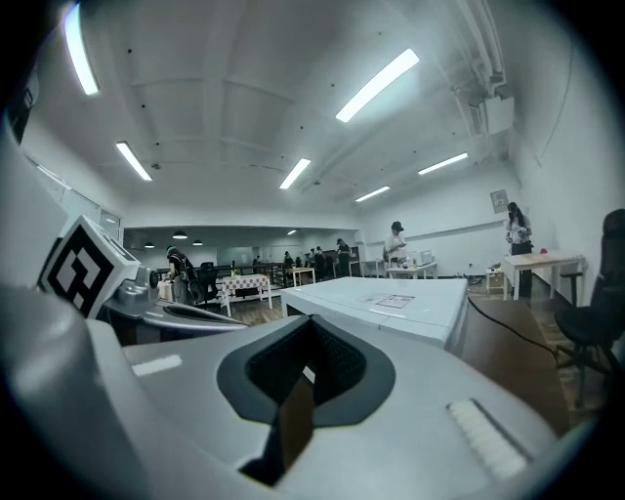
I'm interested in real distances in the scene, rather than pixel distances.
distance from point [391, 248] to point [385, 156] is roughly 2.36 meters
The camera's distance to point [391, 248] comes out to 2.65 meters.
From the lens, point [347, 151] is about 2.95 meters away.
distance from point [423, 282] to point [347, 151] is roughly 3.47 meters
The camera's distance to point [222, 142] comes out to 2.53 meters.
